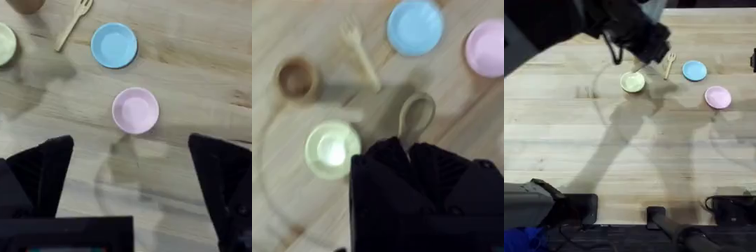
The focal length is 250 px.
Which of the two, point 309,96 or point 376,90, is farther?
point 376,90

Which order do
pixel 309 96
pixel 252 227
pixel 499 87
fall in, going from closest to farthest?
pixel 309 96 → pixel 252 227 → pixel 499 87

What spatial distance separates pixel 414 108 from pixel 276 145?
0.784ft

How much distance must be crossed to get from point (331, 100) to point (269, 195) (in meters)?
0.167

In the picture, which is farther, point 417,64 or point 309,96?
point 417,64

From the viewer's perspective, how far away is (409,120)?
204 millimetres

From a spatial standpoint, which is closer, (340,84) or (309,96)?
(309,96)

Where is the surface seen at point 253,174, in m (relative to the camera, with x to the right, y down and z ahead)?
(-0.182, 0.071, 0.353)

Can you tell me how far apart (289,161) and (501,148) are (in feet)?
1.025

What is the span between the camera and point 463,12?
0.397 m

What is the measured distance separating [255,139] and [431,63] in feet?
0.929

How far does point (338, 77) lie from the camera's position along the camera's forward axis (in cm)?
37.2

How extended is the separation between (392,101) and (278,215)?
0.237 meters

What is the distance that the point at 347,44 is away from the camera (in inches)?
14.72

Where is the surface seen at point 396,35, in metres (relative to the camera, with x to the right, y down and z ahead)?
(0.026, -0.130, 0.375)

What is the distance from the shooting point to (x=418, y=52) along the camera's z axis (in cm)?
37.7

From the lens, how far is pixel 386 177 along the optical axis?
144mm

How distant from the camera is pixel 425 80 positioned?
388mm

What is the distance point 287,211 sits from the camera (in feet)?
1.175

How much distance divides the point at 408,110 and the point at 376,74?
0.624 ft

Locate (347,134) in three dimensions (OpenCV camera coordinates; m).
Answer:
(-0.044, 0.013, 0.365)

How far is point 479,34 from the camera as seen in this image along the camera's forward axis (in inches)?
15.34

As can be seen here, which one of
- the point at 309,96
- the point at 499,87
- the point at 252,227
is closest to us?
the point at 309,96
